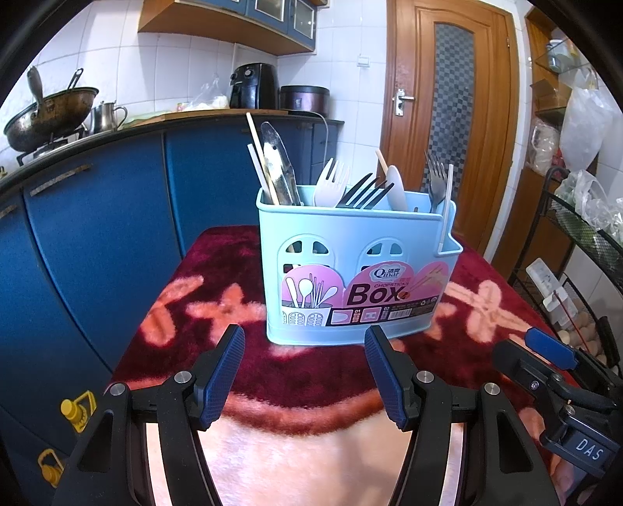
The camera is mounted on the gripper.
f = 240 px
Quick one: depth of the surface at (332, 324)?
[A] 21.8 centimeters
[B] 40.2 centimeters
[A] 21.8 centimeters
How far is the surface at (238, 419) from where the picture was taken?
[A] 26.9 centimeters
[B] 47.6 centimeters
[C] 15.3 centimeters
[C] 15.3 centimeters
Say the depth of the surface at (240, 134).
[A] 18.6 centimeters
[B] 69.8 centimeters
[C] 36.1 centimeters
[B] 69.8 centimeters
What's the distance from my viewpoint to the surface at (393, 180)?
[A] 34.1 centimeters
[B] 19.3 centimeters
[B] 19.3 centimeters
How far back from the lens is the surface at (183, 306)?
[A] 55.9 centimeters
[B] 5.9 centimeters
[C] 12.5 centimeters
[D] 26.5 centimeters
[D] 26.5 centimeters
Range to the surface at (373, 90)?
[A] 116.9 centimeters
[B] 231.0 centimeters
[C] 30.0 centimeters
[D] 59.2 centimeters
[A] 116.9 centimeters
